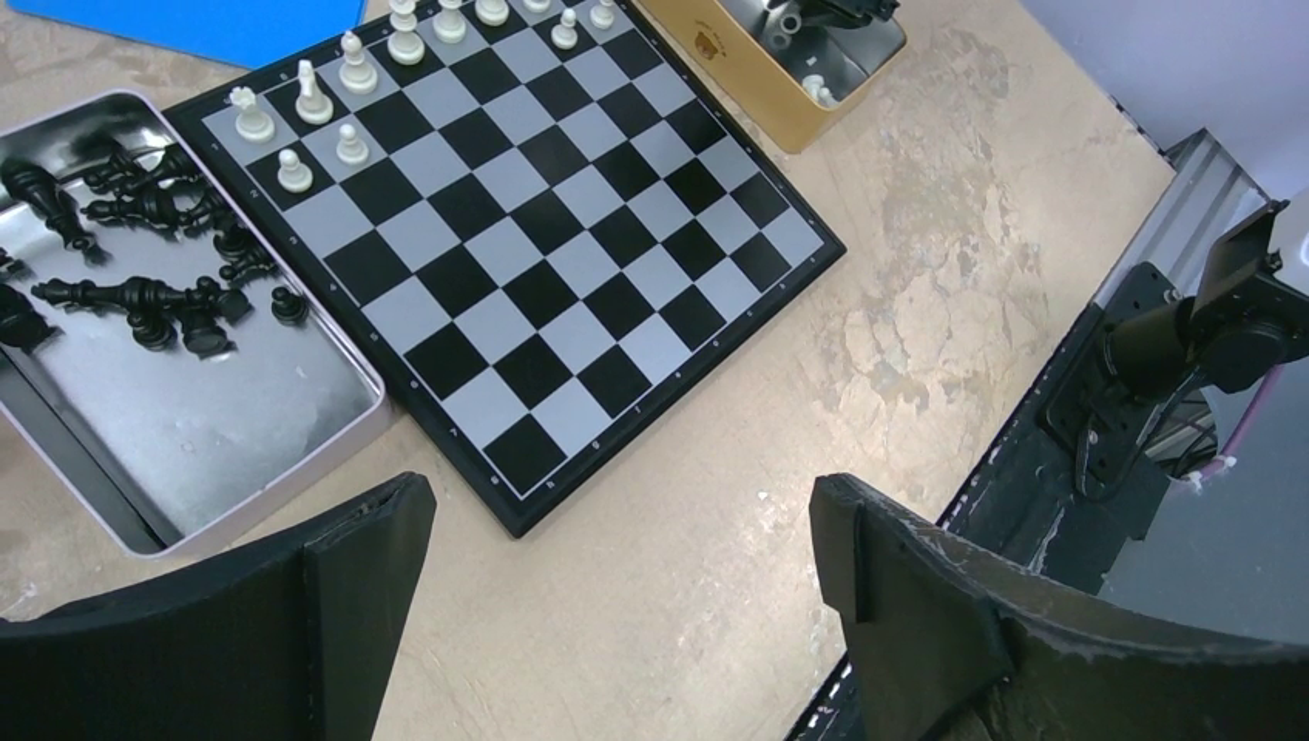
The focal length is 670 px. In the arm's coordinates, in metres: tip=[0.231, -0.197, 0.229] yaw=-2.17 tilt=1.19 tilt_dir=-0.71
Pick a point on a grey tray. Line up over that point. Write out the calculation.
Grey tray: pixel (179, 436)
Spot straight below the gripper: (532, 558)
Error right in the image: about -0.169 m
Error up in the image: about 0.051 m
Image right, in the arm's axes = (cos(yaw), sin(yaw)) = (cos(-2.17), sin(-2.17)) = (-0.564, -0.826)
Image up, in the arm's axes = (-sin(yaw), cos(yaw)) = (0.826, -0.564)
Move = error right * image right + error up * image up = -0.169 * (-0.564, -0.826) + 0.051 * (0.826, -0.564) = (0.137, 0.111) m
Target = tip + move = (0.231, -0.197) + (0.137, 0.111) = (0.368, -0.086) m
Length of the move = sqrt(0.137^2 + 0.111^2) = 0.176 m
Lined up to begin with (within 0.02 m)? 0.176 >= 0.02, so no
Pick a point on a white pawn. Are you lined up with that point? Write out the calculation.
White pawn: pixel (357, 70)
Spot straight below the gripper: (532, 558)
Error right in the image: about -0.117 m
Error up in the image: about 0.254 m
Image right, in the arm's axes = (cos(yaw), sin(yaw)) = (cos(-2.17), sin(-2.17)) = (-0.564, -0.826)
Image up, in the arm's axes = (-sin(yaw), cos(yaw)) = (0.826, -0.564)
Move = error right * image right + error up * image up = -0.117 * (-0.564, -0.826) + 0.254 * (0.826, -0.564) = (0.276, -0.047) m
Target = tip + move = (0.231, -0.197) + (0.276, -0.047) = (0.507, -0.244) m
Length of the move = sqrt(0.276^2 + (-0.047)^2) = 0.280 m
Lined up (within 0.02 m)? 0.280 >= 0.02, so no
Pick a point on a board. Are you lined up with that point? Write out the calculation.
Board: pixel (565, 238)
Spot straight below the gripper: (532, 558)
Error right in the image: about 0.004 m
Error up in the image: about 0.176 m
Image right, in the arm's axes = (cos(yaw), sin(yaw)) = (cos(-2.17), sin(-2.17)) = (-0.564, -0.826)
Image up, in the arm's axes = (-sin(yaw), cos(yaw)) = (0.826, -0.564)
Move = error right * image right + error up * image up = 0.004 * (-0.564, -0.826) + 0.176 * (0.826, -0.564) = (0.143, -0.103) m
Target = tip + move = (0.231, -0.197) + (0.143, -0.103) = (0.374, -0.300) m
Length of the move = sqrt(0.143^2 + (-0.103)^2) = 0.176 m
Lined up (within 0.02 m)? 0.176 >= 0.02, so no
